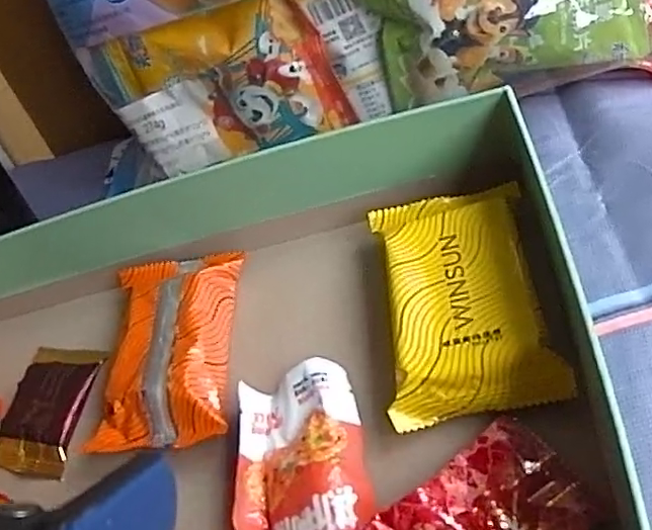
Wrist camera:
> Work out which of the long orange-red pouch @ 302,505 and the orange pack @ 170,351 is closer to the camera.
the long orange-red pouch
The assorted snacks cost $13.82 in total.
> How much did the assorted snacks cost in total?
The assorted snacks cost $13.82 in total.
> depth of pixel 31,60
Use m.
0.496 m
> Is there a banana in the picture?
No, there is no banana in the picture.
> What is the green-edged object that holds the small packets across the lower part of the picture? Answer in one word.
Box
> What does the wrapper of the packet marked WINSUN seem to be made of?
It seems to be made of thin plastic film.
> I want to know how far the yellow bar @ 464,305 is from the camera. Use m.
0.290 m
